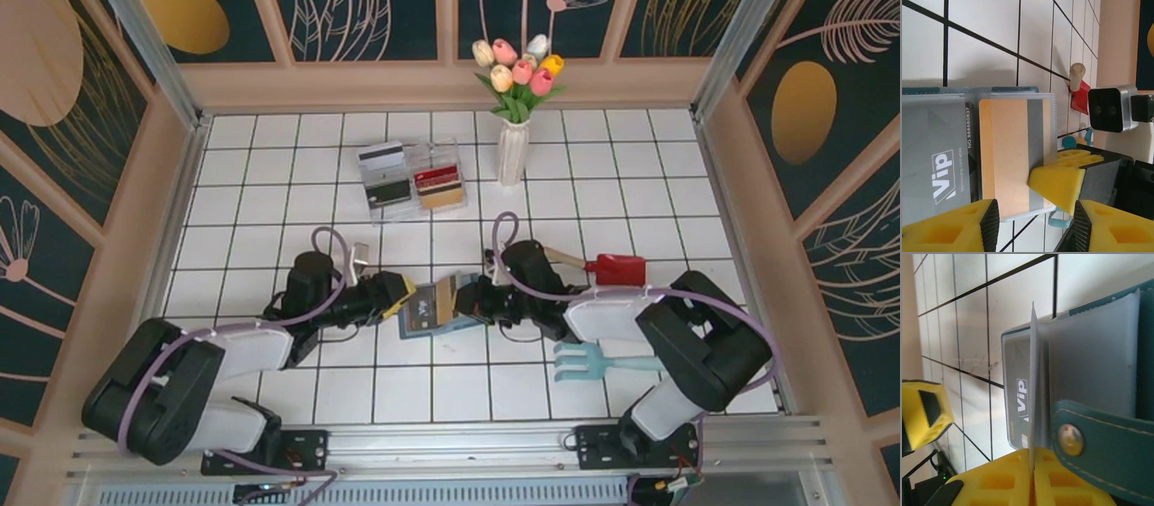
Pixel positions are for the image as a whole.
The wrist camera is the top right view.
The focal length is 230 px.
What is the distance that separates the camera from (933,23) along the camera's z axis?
14.1cm

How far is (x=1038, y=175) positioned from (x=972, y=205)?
0.089 m

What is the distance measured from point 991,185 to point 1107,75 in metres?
0.662

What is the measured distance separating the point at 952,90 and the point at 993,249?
0.321 feet

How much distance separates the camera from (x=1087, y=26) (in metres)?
0.528

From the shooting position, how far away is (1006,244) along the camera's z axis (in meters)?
0.240

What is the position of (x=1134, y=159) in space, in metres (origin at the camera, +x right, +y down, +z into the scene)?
(0.099, 0.031, 0.209)

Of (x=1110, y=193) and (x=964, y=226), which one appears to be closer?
(x=964, y=226)

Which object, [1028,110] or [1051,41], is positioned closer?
[1028,110]

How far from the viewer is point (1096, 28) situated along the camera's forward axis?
63.5cm

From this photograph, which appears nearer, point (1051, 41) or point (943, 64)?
point (943, 64)

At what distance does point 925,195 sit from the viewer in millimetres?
128

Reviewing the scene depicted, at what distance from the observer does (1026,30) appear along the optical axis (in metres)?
0.252

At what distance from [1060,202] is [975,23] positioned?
14.7 cm

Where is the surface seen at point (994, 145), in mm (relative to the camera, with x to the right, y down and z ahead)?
(-23, 14, 157)

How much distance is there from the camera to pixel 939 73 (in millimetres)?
147

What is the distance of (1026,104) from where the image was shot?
0.166 m
